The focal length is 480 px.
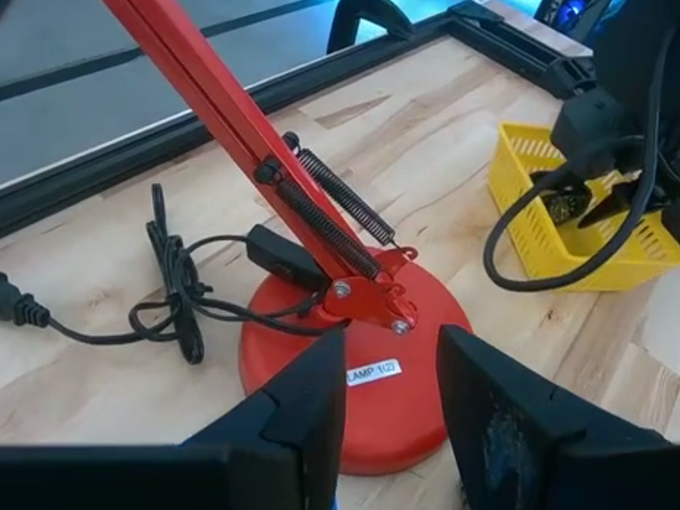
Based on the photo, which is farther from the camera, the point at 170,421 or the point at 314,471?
the point at 170,421

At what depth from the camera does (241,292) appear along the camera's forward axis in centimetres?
31.8

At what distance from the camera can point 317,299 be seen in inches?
10.25

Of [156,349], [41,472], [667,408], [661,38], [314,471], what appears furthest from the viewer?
[667,408]

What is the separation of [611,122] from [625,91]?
0.042 m

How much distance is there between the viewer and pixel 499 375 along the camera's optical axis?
0.077 meters

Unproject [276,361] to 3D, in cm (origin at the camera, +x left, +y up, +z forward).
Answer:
(3.5, -5.9, 26.2)

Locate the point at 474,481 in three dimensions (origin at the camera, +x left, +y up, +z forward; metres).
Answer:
(-0.024, -0.040, 0.083)

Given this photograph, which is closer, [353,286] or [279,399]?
[279,399]

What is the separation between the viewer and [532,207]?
36.4cm

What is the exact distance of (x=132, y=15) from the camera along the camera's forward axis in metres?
0.177

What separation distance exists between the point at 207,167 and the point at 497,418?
1.157ft

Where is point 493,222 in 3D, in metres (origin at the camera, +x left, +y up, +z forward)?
(-0.134, 0.029, 0.410)

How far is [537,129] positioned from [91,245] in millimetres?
368

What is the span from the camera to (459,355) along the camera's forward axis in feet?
0.291

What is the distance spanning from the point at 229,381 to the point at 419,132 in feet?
1.032

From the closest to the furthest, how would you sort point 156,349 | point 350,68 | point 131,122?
1. point 156,349
2. point 350,68
3. point 131,122

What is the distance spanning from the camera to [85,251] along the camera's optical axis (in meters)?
0.314

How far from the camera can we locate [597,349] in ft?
1.124

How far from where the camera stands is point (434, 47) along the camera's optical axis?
1.965ft

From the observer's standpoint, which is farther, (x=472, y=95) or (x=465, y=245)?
(x=472, y=95)

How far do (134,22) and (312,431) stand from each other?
6.91 inches

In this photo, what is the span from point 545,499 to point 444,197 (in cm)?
37.6
